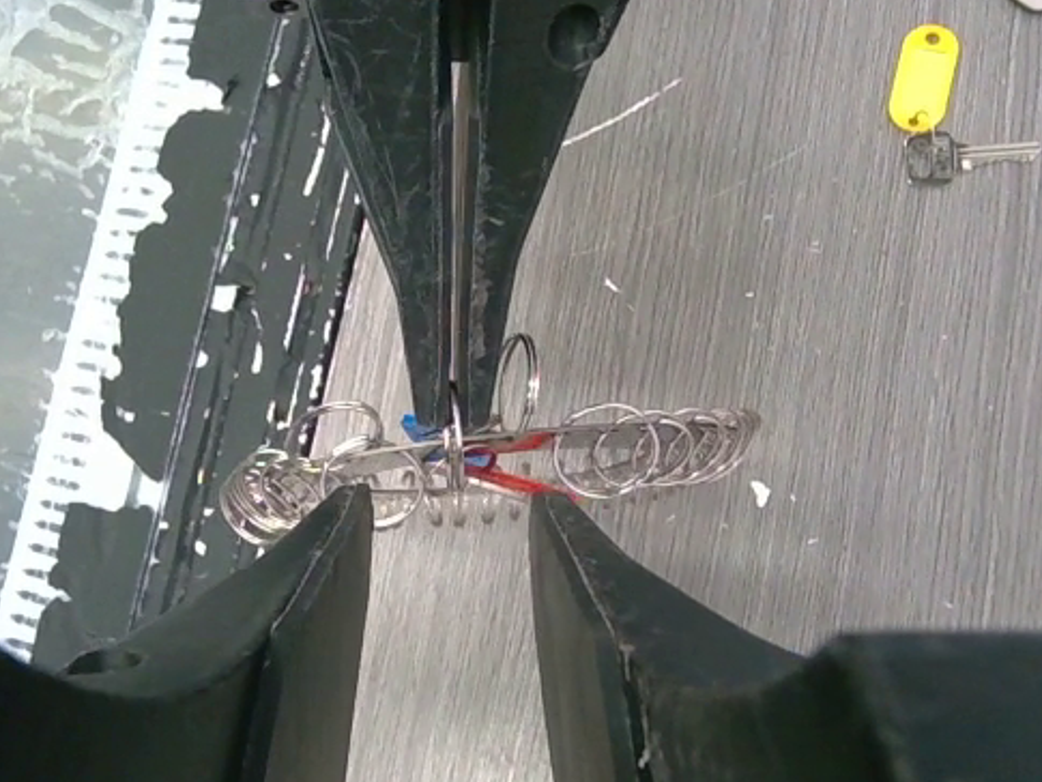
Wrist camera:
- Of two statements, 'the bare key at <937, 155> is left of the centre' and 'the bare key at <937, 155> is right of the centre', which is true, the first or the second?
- the second
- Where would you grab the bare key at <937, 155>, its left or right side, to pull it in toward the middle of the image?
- left
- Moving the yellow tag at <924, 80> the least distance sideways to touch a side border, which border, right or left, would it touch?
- right
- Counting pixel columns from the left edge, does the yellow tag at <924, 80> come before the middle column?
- no
